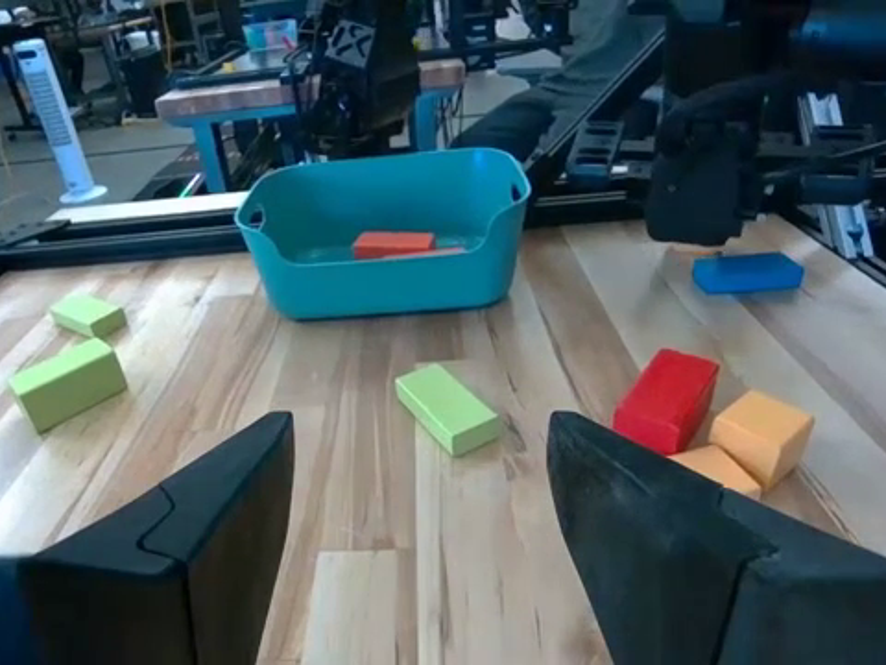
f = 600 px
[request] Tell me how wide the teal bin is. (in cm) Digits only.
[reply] 18.2
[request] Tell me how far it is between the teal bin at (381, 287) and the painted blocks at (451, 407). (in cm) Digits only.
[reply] 12.3
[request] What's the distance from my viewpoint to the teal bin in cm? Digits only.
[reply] 41.3
